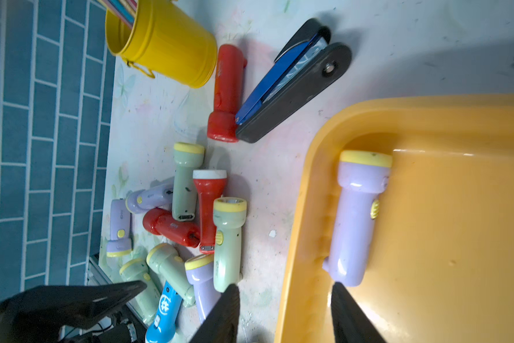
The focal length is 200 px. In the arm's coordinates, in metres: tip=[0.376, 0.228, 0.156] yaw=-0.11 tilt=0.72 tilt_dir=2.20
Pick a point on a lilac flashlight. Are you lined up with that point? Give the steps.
Lilac flashlight: pixel (357, 217)
Where the gripper would land if lowered straight down: (337, 240)
Error right in the picture ~ 0.019 m
Error up in the picture ~ 0.022 m
Picture right, in the arm's axes = (cos(yaw), sin(yaw)) = (cos(-0.11), sin(-0.11)) = (0.994, -0.110)
Picture up, in the arm's axes = (-sin(yaw), cos(yaw)) = (0.110, 0.994)
Move = error right * picture right + error up * picture up = 0.019 * (0.994, -0.110) + 0.022 * (0.110, 0.994) = (0.021, 0.020) m
Goal = tip + move = (0.376, 0.228) + (0.021, 0.020) = (0.397, 0.248) m
Length of the move = sqrt(0.021**2 + 0.020**2) = 0.029 m
Lined up (within 0.02 m)? 0.029 >= 0.02, so no
